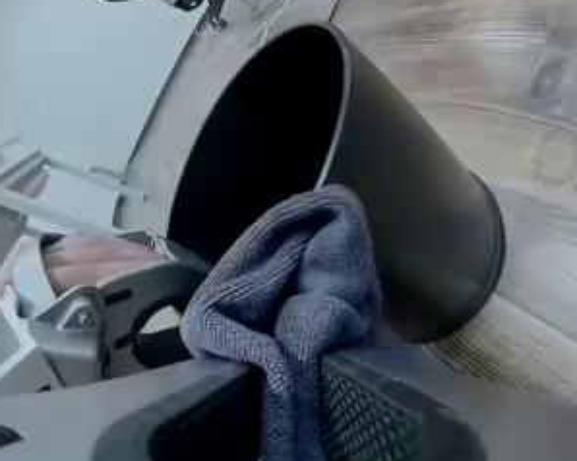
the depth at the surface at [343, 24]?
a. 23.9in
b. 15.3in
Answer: a
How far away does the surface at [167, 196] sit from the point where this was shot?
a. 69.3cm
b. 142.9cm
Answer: b
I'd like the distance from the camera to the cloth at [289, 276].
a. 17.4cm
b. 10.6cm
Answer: b
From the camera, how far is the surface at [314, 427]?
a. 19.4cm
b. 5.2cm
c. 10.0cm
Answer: c
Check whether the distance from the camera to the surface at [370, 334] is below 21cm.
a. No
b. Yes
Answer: b
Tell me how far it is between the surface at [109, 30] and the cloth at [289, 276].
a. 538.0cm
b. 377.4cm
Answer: b
